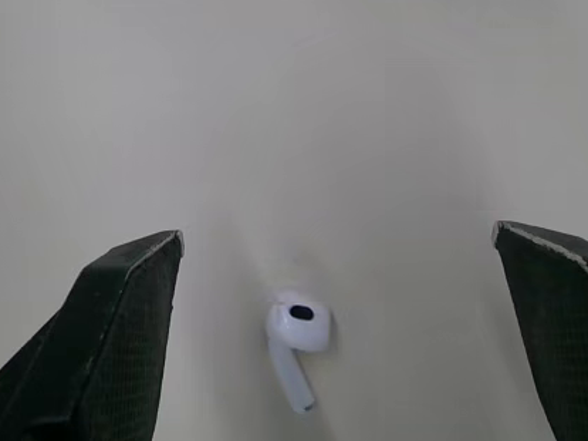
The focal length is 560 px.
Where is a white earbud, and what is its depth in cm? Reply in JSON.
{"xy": [298, 323], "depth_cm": 14.9}
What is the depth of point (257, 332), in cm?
15.2
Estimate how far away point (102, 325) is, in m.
0.067
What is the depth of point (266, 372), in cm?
15.1
